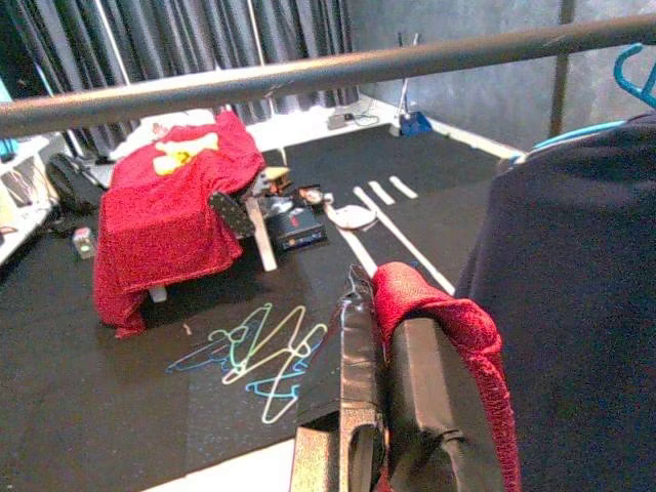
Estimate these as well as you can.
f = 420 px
1. Give the depth of the point at [404, 417] relative to the camera. Use metres.
About 0.06m.
2. what is distance between the point at [283, 327] and the point at [226, 156]
Use metres.
About 0.64m.
3. Tell me how far into the scene the point at [283, 327] sits, measured from the camera. Use metres.
About 1.36m.
